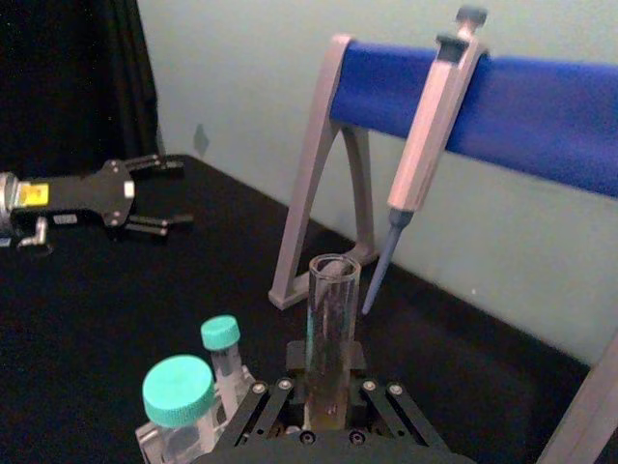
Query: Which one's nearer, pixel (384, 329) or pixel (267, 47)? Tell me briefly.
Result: Closer: pixel (384, 329)
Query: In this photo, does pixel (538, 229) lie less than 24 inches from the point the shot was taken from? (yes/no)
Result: Yes.
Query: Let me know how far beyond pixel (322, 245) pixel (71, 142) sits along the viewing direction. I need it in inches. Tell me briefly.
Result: Pixel (71, 142) is 13.7 inches farther back.
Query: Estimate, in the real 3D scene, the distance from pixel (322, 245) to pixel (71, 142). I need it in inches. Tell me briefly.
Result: Looks like 28.1 inches.
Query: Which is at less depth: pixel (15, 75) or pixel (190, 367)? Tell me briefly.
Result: Pixel (190, 367) sits closer.
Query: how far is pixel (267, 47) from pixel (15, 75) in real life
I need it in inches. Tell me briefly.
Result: Close to 22.9 inches.
